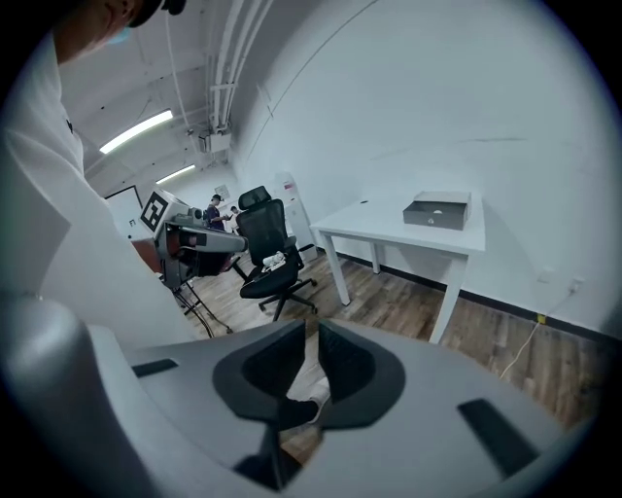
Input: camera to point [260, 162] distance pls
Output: 2.403 m
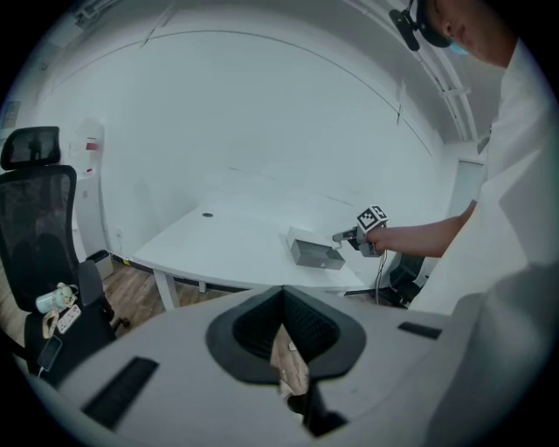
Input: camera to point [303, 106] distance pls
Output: 0.700 m
